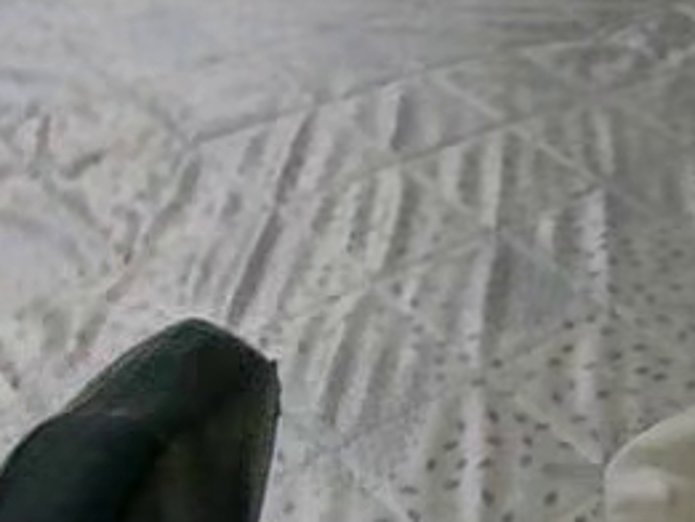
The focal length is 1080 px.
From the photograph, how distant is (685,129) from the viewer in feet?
2.742

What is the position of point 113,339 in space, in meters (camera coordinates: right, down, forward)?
(-0.131, 0.046, 0.647)

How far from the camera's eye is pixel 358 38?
0.944 meters

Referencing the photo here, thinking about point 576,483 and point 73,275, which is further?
point 73,275

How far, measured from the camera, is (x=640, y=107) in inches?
33.88

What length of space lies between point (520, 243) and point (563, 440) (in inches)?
6.98

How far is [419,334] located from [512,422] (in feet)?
0.289

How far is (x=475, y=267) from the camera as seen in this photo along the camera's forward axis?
693 mm

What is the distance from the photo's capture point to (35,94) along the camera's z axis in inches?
34.34

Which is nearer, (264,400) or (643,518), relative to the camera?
(264,400)

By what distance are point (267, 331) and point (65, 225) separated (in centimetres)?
17.1

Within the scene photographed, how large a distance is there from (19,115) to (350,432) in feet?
1.325

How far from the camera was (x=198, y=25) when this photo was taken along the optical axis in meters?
0.965

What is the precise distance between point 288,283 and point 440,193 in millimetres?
141

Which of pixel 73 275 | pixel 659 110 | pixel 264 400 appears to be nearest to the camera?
pixel 264 400

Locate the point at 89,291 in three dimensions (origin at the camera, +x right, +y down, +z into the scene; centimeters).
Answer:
(-15.1, 2.0, 68.5)

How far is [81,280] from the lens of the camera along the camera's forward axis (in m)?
0.692

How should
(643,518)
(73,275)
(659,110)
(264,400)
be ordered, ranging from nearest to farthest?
1. (264,400)
2. (643,518)
3. (73,275)
4. (659,110)

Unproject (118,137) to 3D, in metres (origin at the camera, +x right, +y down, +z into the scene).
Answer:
(-0.159, -0.086, 0.822)

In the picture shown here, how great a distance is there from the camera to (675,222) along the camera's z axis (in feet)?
2.406

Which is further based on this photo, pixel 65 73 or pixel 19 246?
pixel 65 73

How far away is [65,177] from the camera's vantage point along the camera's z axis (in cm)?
78.3

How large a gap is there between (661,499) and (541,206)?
1.001 ft
